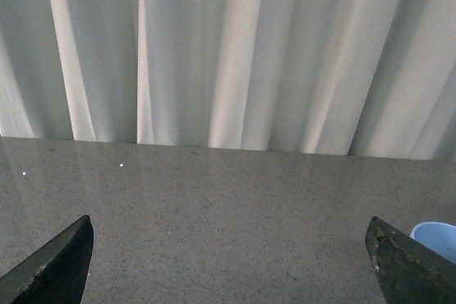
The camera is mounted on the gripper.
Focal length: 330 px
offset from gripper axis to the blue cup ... 25.9 cm right, 18.2 cm down
